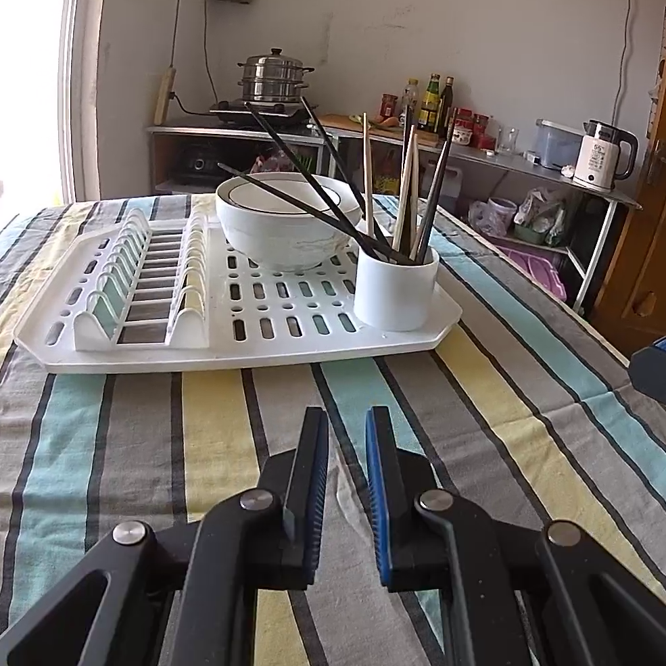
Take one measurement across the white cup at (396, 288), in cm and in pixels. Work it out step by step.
Real size ~ 6.5 cm
Endpoints: (356, 284), (433, 292)
Size in pixels = sqrt((433 - 356)**2 + (292 - 284)**2) = 77 px
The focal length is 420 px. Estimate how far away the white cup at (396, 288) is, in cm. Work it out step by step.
Depth = focal length * real size / size in pixels = 420 * 6.5 / 77 = 35.5 cm
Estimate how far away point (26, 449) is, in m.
0.195
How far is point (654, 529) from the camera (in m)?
0.201
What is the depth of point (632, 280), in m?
1.398
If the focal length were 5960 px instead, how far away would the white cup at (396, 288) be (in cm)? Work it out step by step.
Depth = focal length * real size / size in pixels = 5960 * 6.5 / 77 = 503.1 cm
